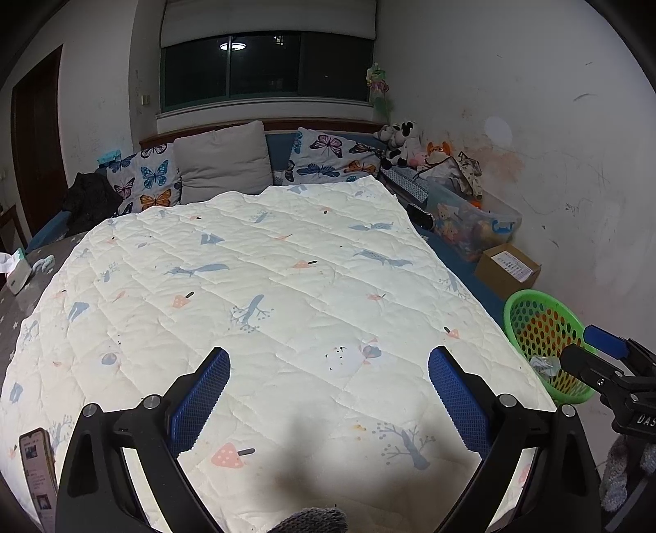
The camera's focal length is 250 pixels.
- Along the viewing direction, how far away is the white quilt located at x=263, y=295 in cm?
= 31.1
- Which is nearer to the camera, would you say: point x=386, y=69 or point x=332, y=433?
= point x=332, y=433
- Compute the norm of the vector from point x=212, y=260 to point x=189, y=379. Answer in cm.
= 32.0
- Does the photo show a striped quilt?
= No.
